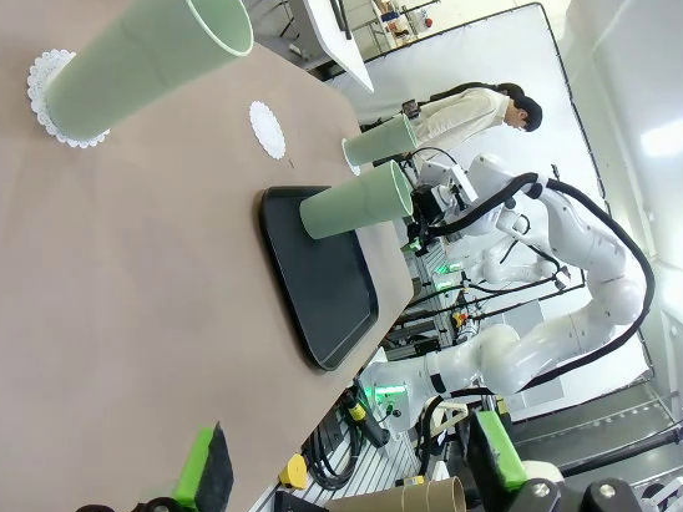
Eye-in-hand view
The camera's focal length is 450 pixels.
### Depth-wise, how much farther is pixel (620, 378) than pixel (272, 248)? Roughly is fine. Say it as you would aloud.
Two hundred fifty-seven centimetres.

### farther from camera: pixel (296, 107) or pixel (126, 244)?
Pixel (296, 107).

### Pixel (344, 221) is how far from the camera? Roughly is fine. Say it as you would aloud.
Sixty-six centimetres.

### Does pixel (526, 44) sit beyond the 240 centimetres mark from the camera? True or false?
True.

